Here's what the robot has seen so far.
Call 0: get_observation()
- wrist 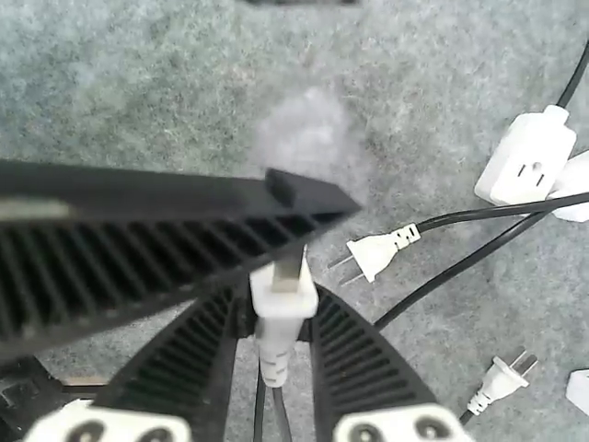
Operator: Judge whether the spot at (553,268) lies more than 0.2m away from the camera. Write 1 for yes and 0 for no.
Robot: 1
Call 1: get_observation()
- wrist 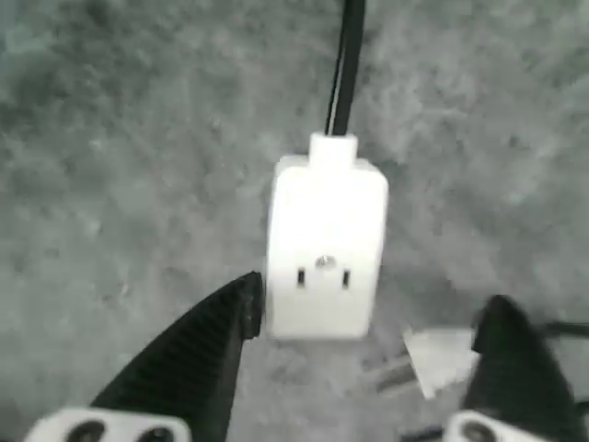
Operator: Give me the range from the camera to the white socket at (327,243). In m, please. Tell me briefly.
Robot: 0.106m or so.
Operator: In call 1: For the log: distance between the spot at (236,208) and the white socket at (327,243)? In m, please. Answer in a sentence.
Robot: I get 0.033m.
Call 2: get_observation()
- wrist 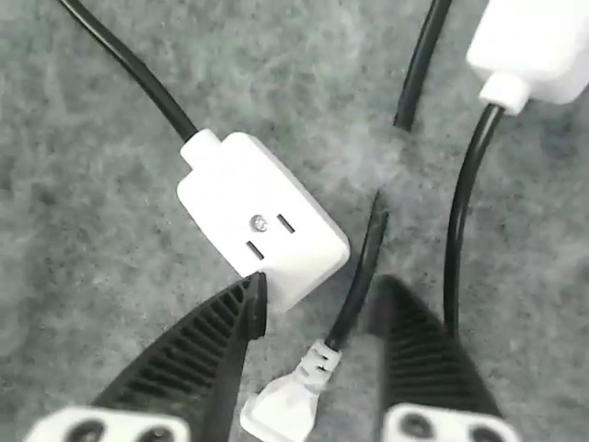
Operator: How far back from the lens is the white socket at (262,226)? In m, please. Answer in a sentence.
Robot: It's about 0.121m away.
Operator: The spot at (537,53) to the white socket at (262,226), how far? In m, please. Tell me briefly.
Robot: Roughly 0.086m.
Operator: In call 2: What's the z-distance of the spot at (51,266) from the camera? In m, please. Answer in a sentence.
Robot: The spot at (51,266) sits about 0.145m away.
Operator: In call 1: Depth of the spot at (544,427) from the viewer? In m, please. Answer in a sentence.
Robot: The spot at (544,427) sits about 0.075m away.
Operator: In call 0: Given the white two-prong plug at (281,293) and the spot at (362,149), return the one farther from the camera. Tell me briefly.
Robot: Looks like the spot at (362,149).
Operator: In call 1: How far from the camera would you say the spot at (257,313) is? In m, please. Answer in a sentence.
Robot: That's 0.118m.
